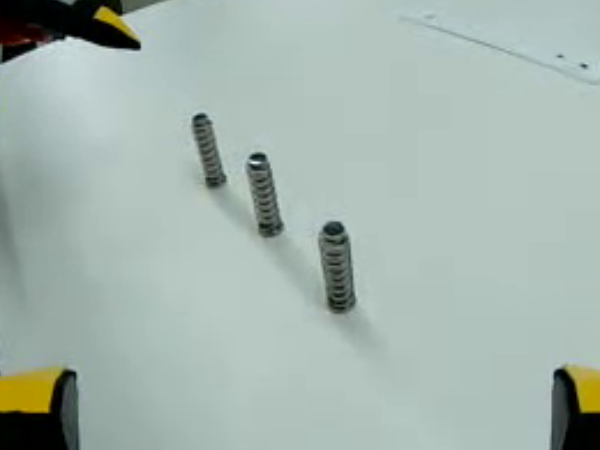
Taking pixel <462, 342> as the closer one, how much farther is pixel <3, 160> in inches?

roughly 8.4 inches

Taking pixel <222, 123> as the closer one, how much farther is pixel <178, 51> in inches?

roughly 6.8 inches

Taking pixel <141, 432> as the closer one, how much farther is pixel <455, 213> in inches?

roughly 3.7 inches

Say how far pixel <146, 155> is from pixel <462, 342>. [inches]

roughly 12.5 inches

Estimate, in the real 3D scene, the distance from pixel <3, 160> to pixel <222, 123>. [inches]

roughly 10.0 inches

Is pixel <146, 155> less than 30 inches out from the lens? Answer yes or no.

yes

